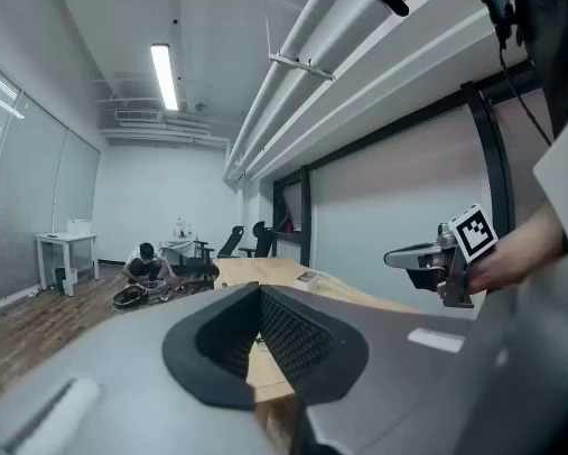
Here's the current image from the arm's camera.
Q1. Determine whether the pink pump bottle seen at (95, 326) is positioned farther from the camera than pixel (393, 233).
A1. I can't spot any pink pump bottle.

Q2. Is there a person in this image?
A2. yep

